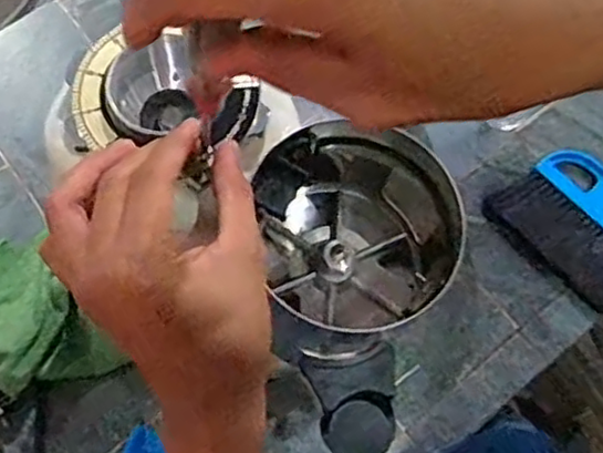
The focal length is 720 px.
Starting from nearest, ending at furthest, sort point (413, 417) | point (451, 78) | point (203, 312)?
point (451, 78), point (203, 312), point (413, 417)

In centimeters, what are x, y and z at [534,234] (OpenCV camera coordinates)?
(23.7, 0.6, 75.1)

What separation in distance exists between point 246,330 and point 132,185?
0.284 ft

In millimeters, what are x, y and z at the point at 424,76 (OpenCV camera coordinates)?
(34, -41, 198)

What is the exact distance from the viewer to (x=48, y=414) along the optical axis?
65.8cm

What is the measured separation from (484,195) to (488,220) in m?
0.027

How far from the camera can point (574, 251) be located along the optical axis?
746mm

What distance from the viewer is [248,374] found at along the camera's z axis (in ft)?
1.121

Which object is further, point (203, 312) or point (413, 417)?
point (413, 417)

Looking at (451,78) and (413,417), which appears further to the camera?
(413,417)

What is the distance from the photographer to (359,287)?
18.95 inches

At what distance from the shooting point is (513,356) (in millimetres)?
717

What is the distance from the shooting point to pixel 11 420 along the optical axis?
0.650 m

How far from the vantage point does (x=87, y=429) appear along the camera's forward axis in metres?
0.657

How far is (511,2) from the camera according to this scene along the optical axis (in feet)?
0.615

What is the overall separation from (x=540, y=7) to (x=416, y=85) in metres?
0.038

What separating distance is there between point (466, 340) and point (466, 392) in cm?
4.9

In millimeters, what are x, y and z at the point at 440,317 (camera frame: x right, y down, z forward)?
(136, 87, 723)

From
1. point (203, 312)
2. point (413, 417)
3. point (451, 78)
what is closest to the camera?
point (451, 78)

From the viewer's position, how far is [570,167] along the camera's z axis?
0.775 meters

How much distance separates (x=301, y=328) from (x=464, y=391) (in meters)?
0.285
